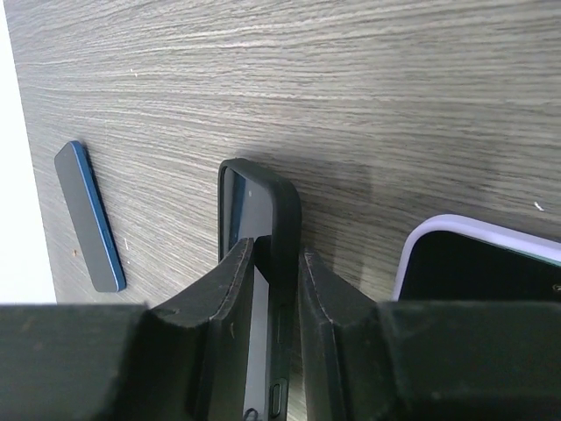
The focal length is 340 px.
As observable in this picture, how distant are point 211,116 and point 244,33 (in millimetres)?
47

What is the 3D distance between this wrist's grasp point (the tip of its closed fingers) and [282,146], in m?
0.050

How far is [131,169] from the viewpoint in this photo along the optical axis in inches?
10.48

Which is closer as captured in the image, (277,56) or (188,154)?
(277,56)

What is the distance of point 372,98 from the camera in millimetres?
130

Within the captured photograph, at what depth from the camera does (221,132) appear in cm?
18.9

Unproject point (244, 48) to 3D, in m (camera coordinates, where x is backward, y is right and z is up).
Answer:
(-0.165, -0.018, 0.078)

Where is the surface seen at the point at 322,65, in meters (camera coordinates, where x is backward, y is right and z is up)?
(-0.140, 0.017, 0.059)

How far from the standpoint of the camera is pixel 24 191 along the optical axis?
0.482 meters

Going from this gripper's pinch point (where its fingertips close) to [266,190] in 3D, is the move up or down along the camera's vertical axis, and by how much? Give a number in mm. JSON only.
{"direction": "up", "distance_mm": 26}

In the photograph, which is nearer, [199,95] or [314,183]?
[314,183]

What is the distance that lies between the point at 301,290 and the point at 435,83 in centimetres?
8.2

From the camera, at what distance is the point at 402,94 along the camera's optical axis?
4.81 inches

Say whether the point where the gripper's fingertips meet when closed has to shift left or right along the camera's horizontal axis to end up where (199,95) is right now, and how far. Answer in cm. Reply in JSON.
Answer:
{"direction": "left", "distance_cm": 4.4}

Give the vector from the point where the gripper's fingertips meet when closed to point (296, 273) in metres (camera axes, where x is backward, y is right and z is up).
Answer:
(0.012, 0.009, -0.007)

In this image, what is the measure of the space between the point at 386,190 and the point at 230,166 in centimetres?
7.4

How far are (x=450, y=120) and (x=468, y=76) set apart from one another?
0.014 m

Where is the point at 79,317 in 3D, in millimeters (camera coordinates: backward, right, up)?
(-33, -20, -11)

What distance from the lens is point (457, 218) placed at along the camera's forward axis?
115 millimetres

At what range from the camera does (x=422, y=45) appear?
0.114 metres

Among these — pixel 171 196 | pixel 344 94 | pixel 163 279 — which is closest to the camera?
pixel 344 94

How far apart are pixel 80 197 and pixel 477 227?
13.06 inches

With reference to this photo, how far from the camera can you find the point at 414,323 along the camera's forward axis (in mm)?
33

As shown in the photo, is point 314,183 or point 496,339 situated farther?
point 314,183

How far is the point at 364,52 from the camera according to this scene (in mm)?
128

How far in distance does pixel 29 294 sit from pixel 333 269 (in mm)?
568

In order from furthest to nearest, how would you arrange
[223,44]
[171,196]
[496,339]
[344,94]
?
[171,196] → [223,44] → [344,94] → [496,339]
